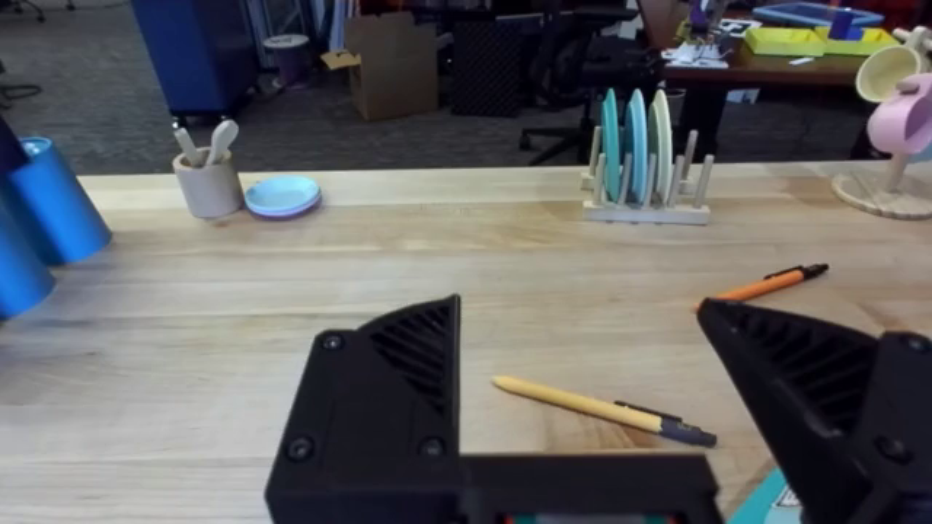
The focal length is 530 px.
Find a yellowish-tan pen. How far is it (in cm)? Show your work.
Pixel: (603, 411)
Edges: (496, 376), (716, 440)
Apparent span = √((716 - 496)² + (440 - 376)²) = 229 px
True span ≈ 14.5 cm
Depth = focal length × true span / apparent span = 530 × 14.5 / 229 = 33.6 cm
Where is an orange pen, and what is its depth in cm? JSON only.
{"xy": [771, 281], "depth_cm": 45.7}
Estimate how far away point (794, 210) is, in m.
0.57
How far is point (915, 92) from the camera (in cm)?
50.4
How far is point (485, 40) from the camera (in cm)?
295.2
